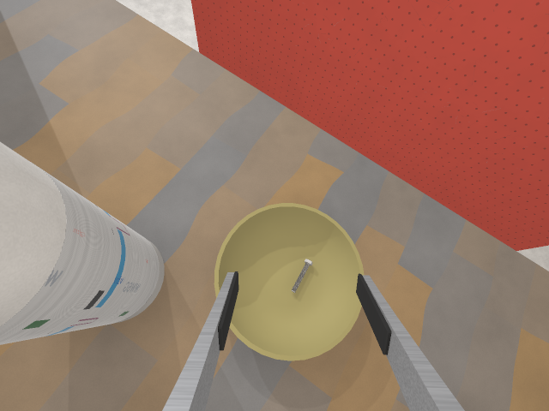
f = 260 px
Prompt: Move the end effector until it points at the bottle at (65, 258) — how far in each direction, sideways and vertical in millimetres?
Response: 84 mm to the left; 35 mm up

Prompt: What is the remaining forward travel for the fingers to reach the bowl at (274, 275) in millimetres?
Response: approximately 71 mm

Prompt: The gripper should point straight at the surface at (306, 397). How far must it move in each in-plane direction in millimetres?
Response: 11 mm to the right; 116 mm down

Prompt: Which horizontal and vertical shift centers the end effector on the surface at (466, 338) in millimetres?
Response: 151 mm to the right; 97 mm down

Prompt: Along the approach vector, what's the offset from the TCP to the bolt at (302, 274) in millimetres?
Response: approximately 71 mm

